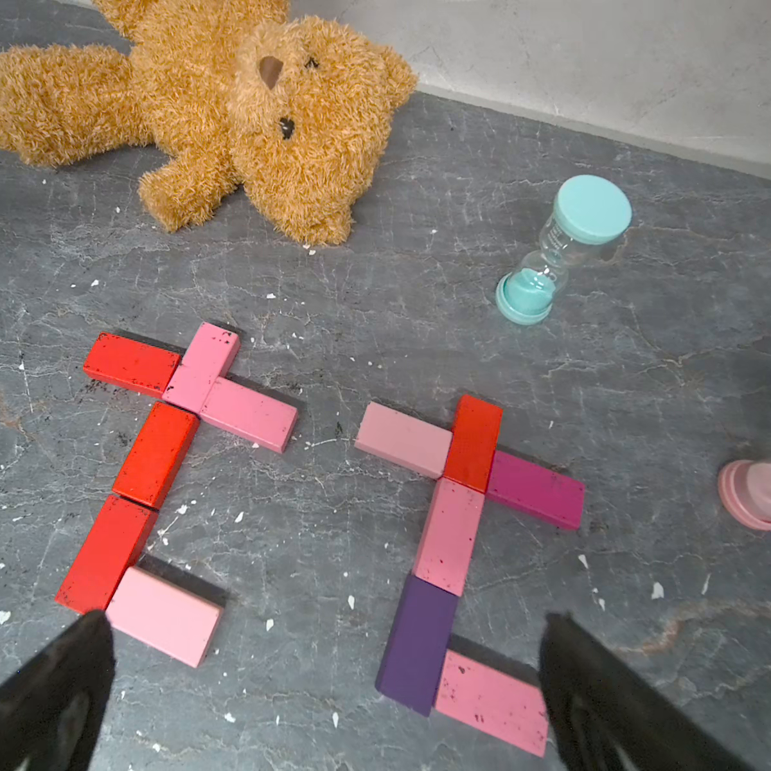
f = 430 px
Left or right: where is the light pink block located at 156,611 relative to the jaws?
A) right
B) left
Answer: B)
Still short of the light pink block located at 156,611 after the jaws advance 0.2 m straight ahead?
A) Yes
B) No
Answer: B)
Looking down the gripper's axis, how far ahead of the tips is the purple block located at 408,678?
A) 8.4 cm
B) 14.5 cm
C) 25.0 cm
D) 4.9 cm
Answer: A)
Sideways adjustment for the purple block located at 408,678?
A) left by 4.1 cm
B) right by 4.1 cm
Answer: B)
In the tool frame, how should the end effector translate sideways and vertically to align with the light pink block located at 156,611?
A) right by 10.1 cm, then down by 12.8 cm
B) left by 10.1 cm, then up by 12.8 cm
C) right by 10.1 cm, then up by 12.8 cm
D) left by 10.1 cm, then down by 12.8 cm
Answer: D)
